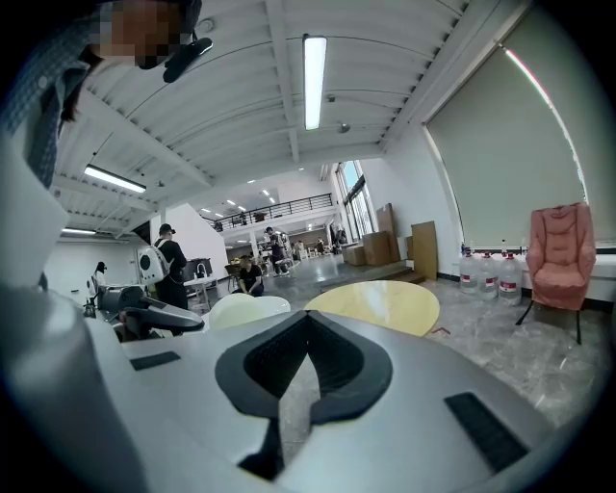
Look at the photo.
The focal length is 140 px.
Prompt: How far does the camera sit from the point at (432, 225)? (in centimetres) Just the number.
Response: 187.9

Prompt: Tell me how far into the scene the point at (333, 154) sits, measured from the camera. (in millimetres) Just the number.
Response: 2550

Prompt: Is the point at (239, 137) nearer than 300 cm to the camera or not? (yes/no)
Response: yes

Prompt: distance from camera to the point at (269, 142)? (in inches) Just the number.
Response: 80.6

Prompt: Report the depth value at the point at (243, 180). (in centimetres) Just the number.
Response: 258.9

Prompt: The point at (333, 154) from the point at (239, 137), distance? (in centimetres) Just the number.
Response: 170.2

